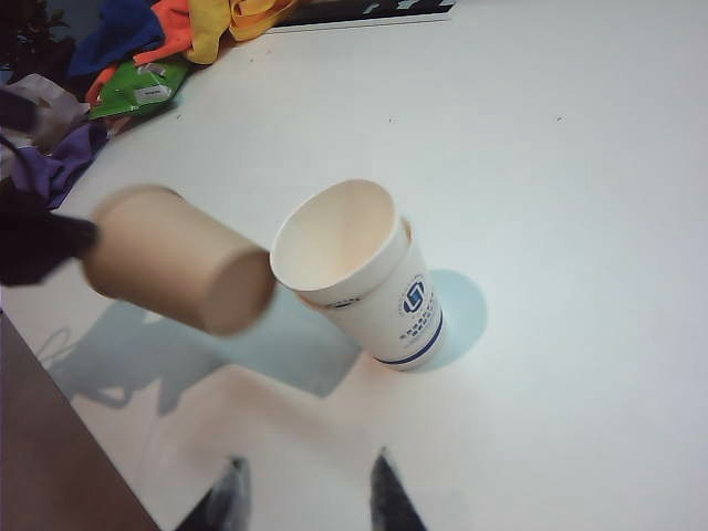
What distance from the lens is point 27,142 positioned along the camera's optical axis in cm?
78.4

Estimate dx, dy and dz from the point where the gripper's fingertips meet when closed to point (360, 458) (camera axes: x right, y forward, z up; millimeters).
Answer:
(9, 195, -75)

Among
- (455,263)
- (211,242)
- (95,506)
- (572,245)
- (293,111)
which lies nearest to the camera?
(211,242)

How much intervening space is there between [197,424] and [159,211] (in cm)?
16.7

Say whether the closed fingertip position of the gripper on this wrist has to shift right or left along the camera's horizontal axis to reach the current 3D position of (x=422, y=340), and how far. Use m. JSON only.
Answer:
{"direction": "right", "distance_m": 0.044}

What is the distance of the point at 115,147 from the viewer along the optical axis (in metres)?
0.79

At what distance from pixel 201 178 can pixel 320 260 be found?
0.36 m

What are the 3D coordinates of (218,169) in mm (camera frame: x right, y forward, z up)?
(-167, 595, 111)

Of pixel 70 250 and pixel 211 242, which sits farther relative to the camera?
pixel 70 250

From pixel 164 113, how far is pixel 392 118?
0.46m

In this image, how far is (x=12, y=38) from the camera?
82.4 centimetres

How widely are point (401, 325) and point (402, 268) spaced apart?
0.04 metres

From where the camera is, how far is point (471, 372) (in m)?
0.29

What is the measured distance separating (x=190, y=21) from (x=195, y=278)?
71.9cm

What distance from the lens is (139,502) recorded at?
359 mm

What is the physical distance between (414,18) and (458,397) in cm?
50.1

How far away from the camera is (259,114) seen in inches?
25.21

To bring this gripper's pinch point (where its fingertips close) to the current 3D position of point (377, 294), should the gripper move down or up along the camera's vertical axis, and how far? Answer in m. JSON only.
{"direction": "up", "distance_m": 0.022}

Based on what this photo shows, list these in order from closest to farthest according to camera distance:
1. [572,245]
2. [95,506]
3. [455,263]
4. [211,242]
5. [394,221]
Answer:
1. [394,221]
2. [211,242]
3. [572,245]
4. [455,263]
5. [95,506]

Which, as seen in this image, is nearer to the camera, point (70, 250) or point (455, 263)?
point (70, 250)

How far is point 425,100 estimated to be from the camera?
0.49m

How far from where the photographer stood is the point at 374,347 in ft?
0.92

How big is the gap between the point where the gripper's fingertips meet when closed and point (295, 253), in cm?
18.7

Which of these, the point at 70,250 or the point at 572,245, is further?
the point at 572,245

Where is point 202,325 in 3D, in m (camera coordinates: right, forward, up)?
(-0.081, 0.260, -0.032)

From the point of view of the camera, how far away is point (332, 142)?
1.713 ft

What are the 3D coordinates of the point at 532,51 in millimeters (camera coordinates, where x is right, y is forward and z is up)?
(159, 467, 196)
